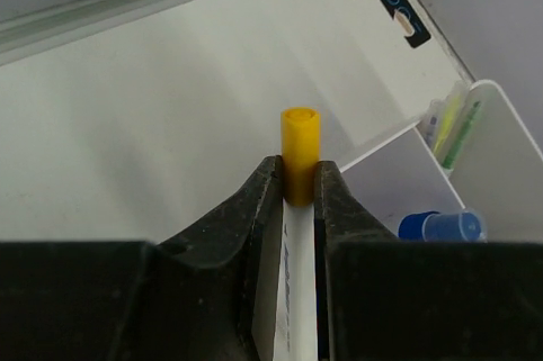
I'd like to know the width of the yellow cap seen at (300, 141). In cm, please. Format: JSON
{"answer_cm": 1}
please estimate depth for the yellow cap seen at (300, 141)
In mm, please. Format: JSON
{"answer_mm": 132}
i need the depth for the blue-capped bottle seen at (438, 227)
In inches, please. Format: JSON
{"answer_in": 8}
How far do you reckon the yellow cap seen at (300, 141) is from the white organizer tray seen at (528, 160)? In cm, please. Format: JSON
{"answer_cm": 16}
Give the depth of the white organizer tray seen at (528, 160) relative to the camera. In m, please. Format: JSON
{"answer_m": 0.24}
